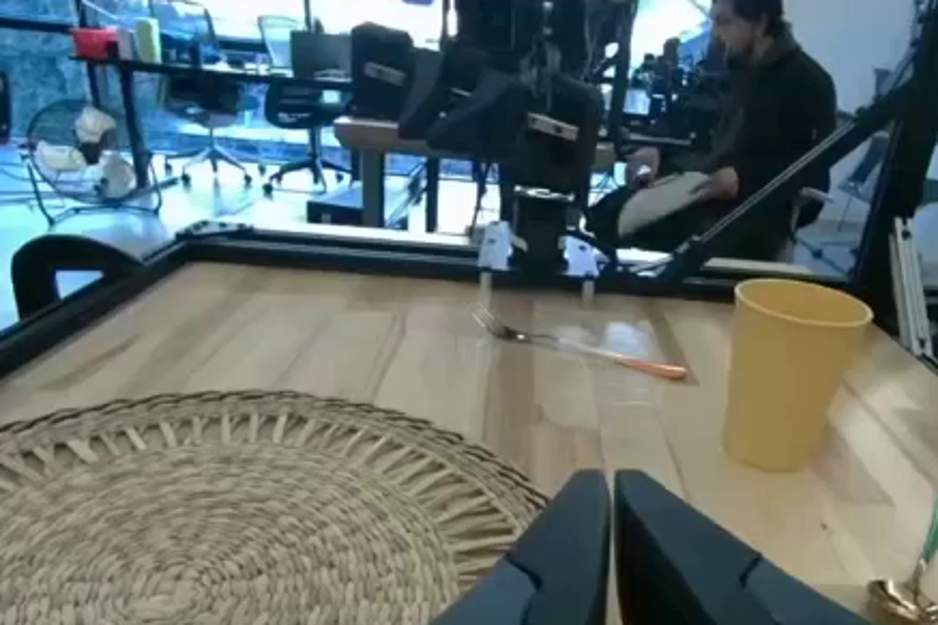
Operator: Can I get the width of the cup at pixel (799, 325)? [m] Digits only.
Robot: 0.064
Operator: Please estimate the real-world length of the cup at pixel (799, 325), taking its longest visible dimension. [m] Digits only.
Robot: 0.120
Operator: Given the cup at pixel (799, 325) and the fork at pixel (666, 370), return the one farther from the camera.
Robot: fork
